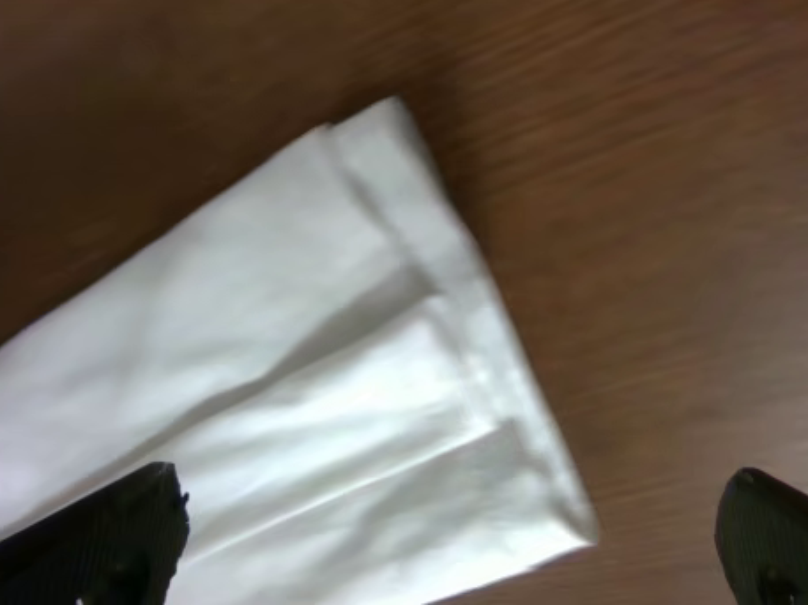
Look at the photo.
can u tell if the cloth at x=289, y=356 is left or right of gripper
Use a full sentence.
Relative to the end effector, the cloth at x=289, y=356 falls on the left.
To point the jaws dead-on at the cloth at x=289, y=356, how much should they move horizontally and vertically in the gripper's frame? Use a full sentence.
To line the gripper up with the cloth at x=289, y=356 in its own frame, it should move 5.6 centimeters left and 3.3 centimeters down.
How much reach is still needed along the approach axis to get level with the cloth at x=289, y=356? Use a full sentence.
Depth-wise, along the approach, the cloth at x=289, y=356 lies in front of the fingers by 9.7 centimeters.
